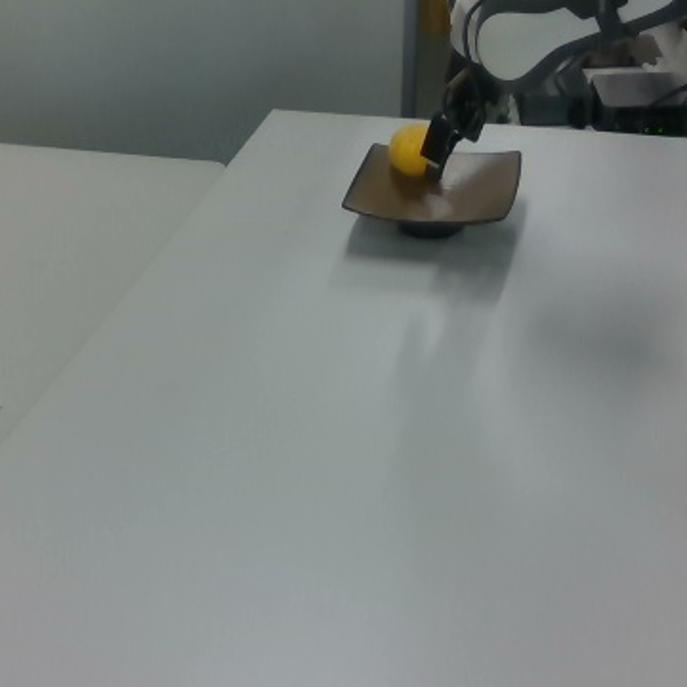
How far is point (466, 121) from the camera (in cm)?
138.0
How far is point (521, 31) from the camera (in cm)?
112.5
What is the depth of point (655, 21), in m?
1.04
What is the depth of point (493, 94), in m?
1.34
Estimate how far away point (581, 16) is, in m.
1.08
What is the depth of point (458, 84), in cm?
134.0
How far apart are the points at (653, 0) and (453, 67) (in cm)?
32.7
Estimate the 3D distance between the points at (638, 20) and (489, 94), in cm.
29.5
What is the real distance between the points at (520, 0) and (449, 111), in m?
0.24
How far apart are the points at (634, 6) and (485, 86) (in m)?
0.29
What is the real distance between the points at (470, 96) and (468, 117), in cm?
4.0
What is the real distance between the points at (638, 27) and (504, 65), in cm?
13.8
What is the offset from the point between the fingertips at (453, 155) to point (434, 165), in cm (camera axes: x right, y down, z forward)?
-3.3, 2.3, -4.7
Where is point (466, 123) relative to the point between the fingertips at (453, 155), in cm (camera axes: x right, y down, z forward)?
-0.2, -1.9, -8.3
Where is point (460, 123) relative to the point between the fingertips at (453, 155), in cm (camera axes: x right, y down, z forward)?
-0.9, -1.9, -8.5
